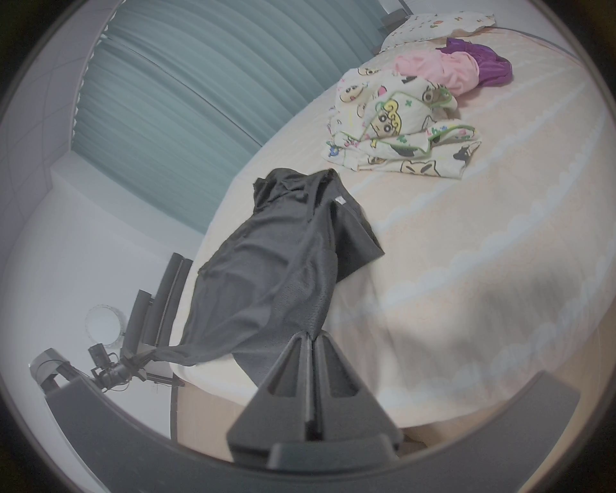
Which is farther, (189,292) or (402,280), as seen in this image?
(189,292)

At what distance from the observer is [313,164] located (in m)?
0.346

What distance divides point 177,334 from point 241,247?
0.525 meters

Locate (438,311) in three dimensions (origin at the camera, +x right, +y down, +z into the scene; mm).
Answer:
(95, 46, 96)

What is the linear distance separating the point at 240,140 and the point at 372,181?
1.712 metres

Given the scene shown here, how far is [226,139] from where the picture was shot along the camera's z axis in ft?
4.501

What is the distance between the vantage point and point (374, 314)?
0.128 metres

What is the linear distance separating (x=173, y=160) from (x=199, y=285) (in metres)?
1.862

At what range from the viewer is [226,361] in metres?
0.231

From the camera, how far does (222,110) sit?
114.1cm

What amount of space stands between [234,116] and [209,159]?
0.561 meters

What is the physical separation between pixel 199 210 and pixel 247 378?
2409 mm

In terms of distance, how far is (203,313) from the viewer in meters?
0.370

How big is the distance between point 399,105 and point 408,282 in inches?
7.19

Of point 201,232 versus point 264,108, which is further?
point 201,232

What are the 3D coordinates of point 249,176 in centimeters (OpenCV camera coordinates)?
(-32.6, -39.3, 85.1)

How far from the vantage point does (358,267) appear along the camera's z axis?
15.6 cm

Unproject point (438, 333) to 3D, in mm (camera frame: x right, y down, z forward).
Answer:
(91, 61, 90)

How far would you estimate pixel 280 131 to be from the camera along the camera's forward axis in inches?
39.87

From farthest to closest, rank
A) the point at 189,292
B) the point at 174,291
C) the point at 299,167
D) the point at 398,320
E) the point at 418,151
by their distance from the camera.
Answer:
the point at 174,291 > the point at 189,292 > the point at 299,167 > the point at 418,151 > the point at 398,320

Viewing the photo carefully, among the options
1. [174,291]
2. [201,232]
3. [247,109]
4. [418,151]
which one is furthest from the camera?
[201,232]

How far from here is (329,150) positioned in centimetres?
27.8

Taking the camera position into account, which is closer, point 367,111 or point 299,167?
point 367,111
